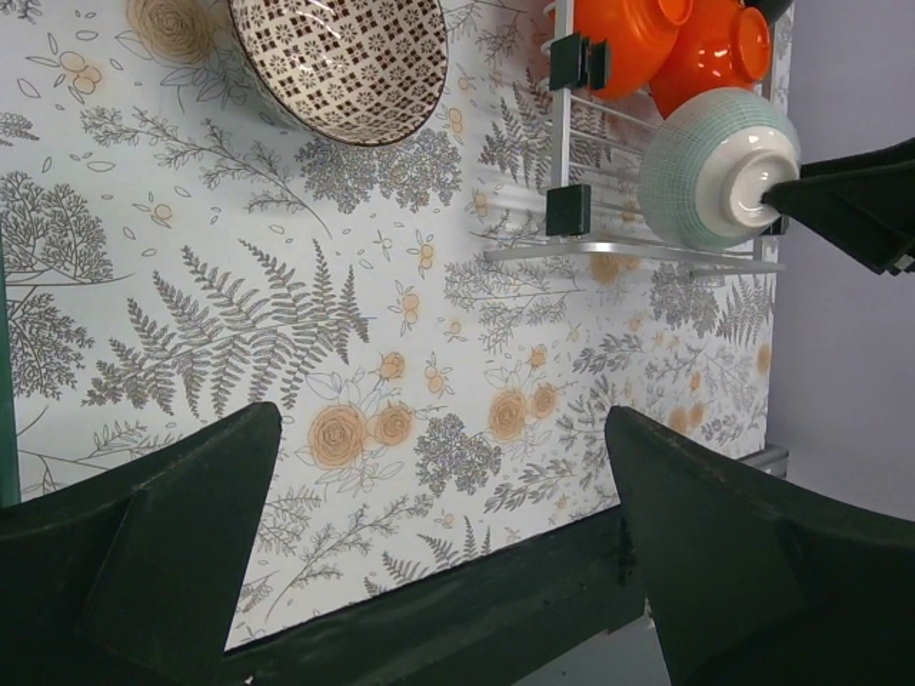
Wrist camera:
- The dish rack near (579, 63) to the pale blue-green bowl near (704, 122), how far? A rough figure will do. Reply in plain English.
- roughly 9 cm
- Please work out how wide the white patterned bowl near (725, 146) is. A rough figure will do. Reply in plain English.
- My estimate is 8 cm.
